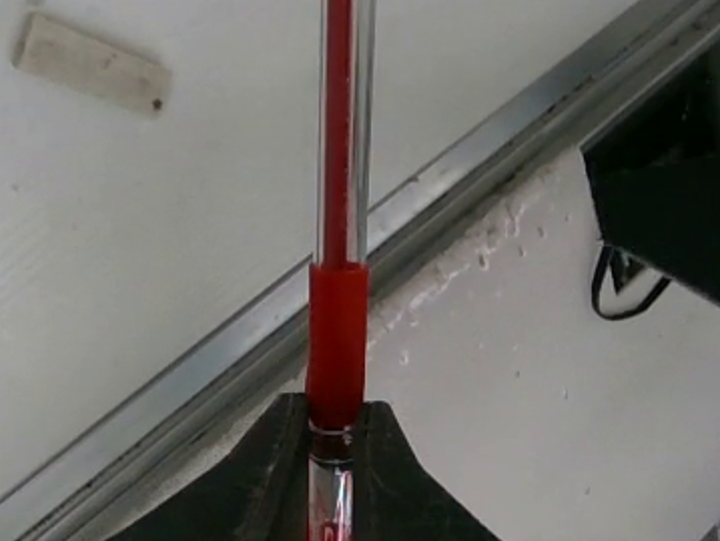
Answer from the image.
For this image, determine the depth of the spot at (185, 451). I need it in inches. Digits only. 15.0
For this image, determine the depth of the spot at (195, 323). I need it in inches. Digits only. 14.2
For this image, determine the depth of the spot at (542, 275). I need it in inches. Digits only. 19.1
